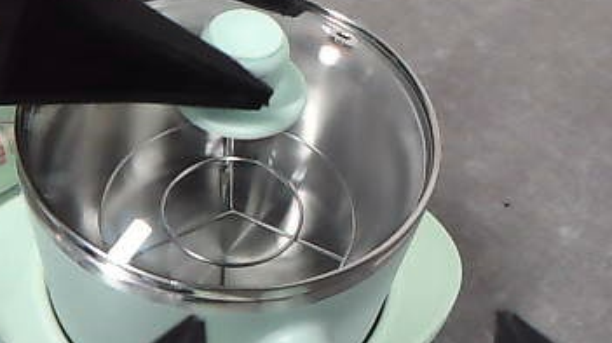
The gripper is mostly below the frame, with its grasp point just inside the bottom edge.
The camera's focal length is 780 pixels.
how far till the fingertips are even with the steamer at (234, 204)
No need to be exact.
Something like 206 mm.
Give me the side offset to the steamer at (234, 204), measured from the fingertips. No need to be exact.
Roughly 50 mm left for the steamer at (234, 204).
